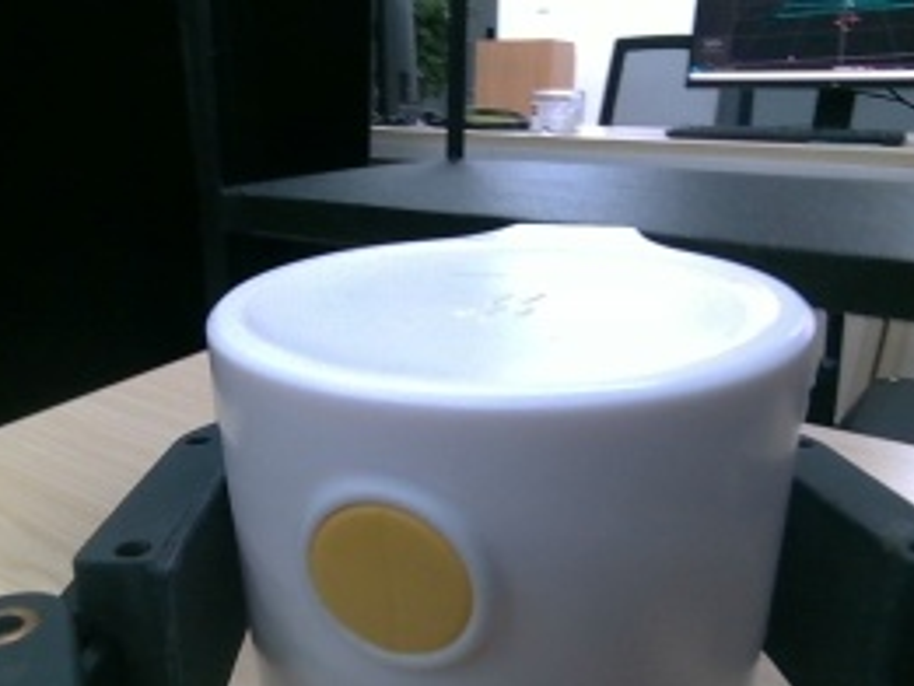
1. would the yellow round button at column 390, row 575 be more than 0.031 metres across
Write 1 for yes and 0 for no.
0
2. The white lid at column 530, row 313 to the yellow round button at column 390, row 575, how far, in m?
~0.028 metres
